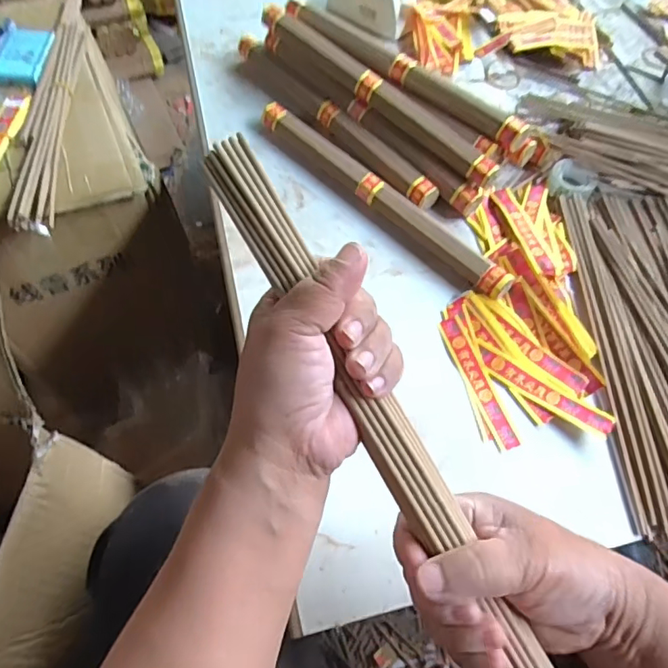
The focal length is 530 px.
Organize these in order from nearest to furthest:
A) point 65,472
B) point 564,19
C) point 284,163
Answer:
point 65,472, point 284,163, point 564,19

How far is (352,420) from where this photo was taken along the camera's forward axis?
0.254m

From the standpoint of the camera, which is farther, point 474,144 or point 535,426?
point 474,144

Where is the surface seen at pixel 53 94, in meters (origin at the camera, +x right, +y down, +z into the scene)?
(-0.335, -0.286, 0.630)

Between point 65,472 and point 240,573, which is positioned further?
point 65,472

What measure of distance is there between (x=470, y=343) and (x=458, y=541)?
220 millimetres

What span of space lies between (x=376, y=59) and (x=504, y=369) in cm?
35.5

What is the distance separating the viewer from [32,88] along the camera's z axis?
649 mm

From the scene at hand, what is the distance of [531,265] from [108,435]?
56.4 centimetres

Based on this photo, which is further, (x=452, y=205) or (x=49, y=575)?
(x=452, y=205)

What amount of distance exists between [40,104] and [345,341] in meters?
0.583

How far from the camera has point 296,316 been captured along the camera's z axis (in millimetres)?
233

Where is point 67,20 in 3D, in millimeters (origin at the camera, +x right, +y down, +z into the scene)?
(-351, -413, 695)

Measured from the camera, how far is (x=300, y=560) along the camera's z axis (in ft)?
0.840

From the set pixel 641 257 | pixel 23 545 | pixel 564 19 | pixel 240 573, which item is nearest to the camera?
pixel 240 573

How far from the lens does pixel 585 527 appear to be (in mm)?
382

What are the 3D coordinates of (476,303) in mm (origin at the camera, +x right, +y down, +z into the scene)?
(124, -26, 458)

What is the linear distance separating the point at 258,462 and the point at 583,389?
300mm

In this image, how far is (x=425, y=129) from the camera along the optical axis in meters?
0.527

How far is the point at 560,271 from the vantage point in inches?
18.69

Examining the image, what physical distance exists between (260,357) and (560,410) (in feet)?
0.917

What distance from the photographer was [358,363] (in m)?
0.239

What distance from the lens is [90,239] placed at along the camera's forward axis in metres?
0.610
